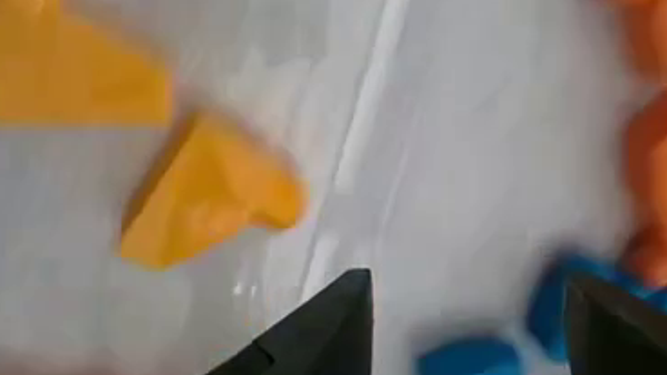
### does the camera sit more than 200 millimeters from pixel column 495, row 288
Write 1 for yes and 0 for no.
1

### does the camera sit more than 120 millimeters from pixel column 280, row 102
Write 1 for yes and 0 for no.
1

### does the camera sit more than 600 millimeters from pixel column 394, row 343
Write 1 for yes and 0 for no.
0

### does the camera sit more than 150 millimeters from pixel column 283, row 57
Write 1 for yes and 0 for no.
1

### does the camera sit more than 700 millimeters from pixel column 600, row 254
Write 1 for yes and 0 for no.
0

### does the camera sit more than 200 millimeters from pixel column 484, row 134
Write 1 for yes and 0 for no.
1

